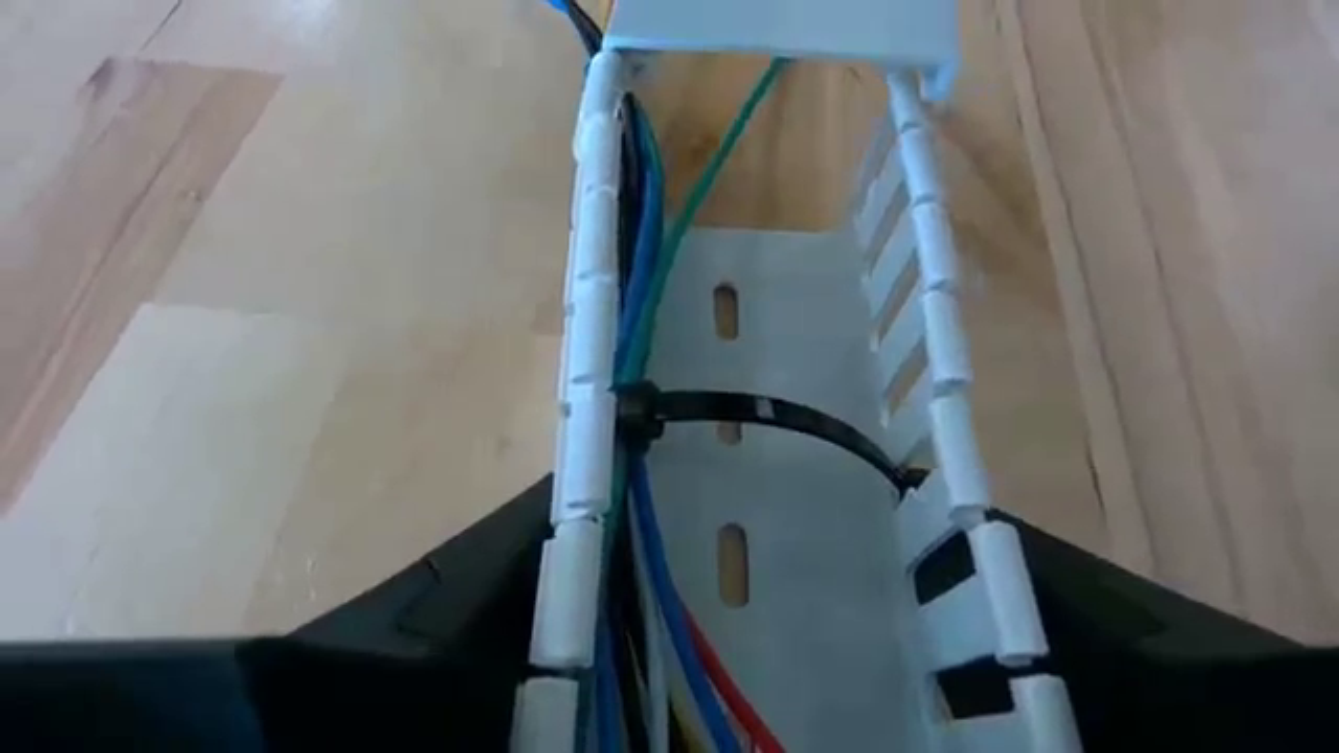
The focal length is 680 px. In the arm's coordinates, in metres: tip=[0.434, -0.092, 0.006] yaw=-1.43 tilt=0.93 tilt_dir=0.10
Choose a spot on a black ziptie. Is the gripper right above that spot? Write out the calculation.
Black ziptie: pixel (793, 417)
Spot straight below the gripper: (738, 501)
Offset right in the picture ≈ 0.008 m
Offset up in the picture ≈ 0.010 m
Picture right, in the arm's axes = (cos(yaw), sin(yaw)) = (cos(-1.43), sin(-1.43)) = (0.140, -0.990)
Picture up, in the arm's axes = (-sin(yaw), cos(yaw)) = (0.990, 0.140)
Move = offset right * picture right + offset up * picture up = 0.008 * (0.140, -0.990) + 0.010 * (0.990, 0.140) = (0.011, -0.007) m
Goal = tip + move = (0.434, -0.092) + (0.011, -0.007) = (0.445, -0.099) m
Length of the move = sqrt(0.011^2 + (-0.007)^2) = 0.013 m
Lined up (within 0.02 m)? 0.013 < 0.02, so yes
